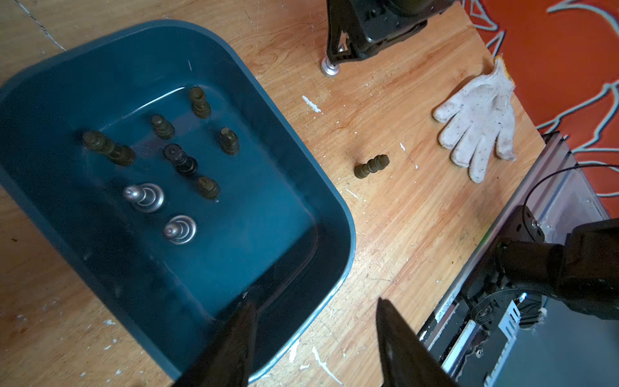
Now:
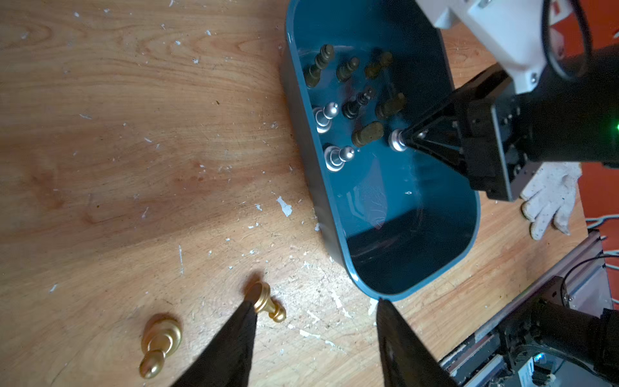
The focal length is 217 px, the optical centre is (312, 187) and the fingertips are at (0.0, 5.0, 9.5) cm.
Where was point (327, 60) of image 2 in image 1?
[98, 146]
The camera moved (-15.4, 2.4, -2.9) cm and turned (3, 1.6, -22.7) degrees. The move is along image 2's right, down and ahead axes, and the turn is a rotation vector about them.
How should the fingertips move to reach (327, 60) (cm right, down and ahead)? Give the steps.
Same point in image 1: (98, 146)
Lens distortion: small
Without the rotation = (98, 146) rotated by (-3, -1.6, 22.7) degrees = (121, 76)
Parallax in x = 121 − 327 = -206 px
Pixels from centre = 121 − 312 = -191 px
Depth = (focal length × move right − pixels from centre × move ahead) / parallax = (217 × (-15.4) − (-191) × (-2.9)) / (-206) = (-3341.8 − 553.9) / (-206) = -3895.7 / (-206) = 18.9 cm
Right of the camera ≈ 1.3 cm
Down from the camera ≈ -10.4 cm
Offset = (right, down, depth) − fingertips = (1.3, -10.4, 18.9) − (0.0, 5.0, 9.5) = (1.3, -15.4, 9.4) cm
Would closing now pinch that exact spot? no
